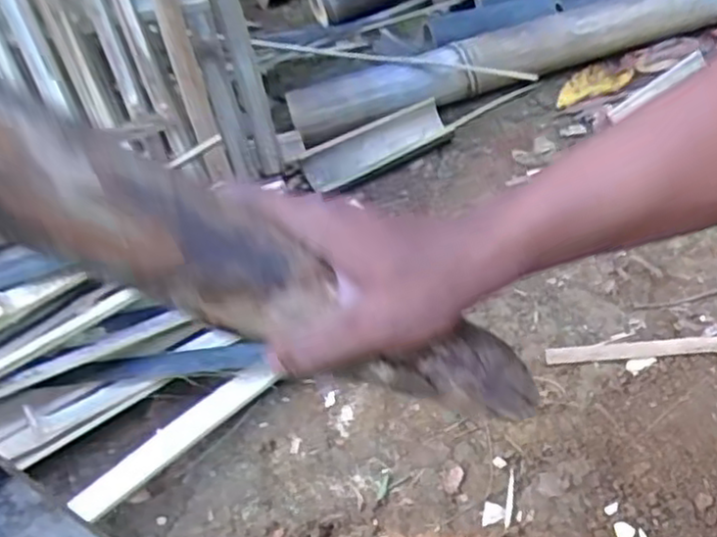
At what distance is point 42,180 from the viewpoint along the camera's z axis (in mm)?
307

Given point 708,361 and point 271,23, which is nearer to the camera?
point 708,361

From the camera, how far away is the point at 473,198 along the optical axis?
3.545 feet

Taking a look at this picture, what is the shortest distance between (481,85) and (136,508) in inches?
32.93

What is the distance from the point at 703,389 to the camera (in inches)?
27.92

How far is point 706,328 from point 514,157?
17.80 inches

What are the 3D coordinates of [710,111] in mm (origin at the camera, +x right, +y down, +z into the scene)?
(177, -80, 344)

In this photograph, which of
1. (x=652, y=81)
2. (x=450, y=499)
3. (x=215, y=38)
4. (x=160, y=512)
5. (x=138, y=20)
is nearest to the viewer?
(x=450, y=499)

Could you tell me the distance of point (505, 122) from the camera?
3.938 ft

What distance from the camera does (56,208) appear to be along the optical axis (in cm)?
31.3

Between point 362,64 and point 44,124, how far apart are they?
3.317 ft

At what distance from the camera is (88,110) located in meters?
1.02

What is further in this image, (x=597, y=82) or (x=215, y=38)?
(x=597, y=82)

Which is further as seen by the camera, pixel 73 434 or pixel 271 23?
pixel 271 23

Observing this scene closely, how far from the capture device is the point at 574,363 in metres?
0.77

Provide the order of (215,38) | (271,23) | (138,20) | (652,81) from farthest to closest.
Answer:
(271,23) > (652,81) > (215,38) > (138,20)

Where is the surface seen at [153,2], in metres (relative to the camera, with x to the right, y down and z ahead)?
(-0.231, -0.311, 0.968)

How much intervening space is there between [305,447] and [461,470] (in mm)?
183

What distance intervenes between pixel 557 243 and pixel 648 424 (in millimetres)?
420

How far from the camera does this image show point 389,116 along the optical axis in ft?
3.89

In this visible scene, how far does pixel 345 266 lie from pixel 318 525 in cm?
44.4

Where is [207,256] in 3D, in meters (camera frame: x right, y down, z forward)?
(-0.063, -0.004, 0.341)

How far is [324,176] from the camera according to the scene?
1.16 m
